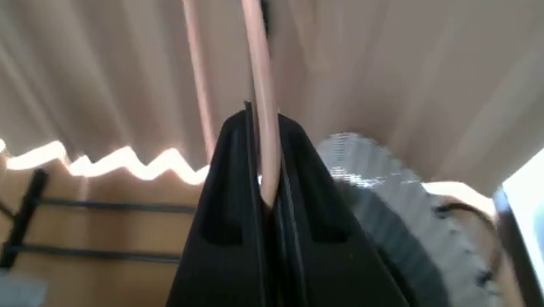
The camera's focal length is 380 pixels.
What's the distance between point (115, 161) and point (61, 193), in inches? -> Somewhere around 8.4 in.
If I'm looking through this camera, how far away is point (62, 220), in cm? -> Its depth is about 119.8 cm.
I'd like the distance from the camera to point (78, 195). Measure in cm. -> Somewhere near 124.8 cm.
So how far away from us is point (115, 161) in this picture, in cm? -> Depth: 132.7 cm.
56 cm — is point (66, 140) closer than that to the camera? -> no
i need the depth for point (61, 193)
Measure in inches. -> About 49.0 in from the camera.
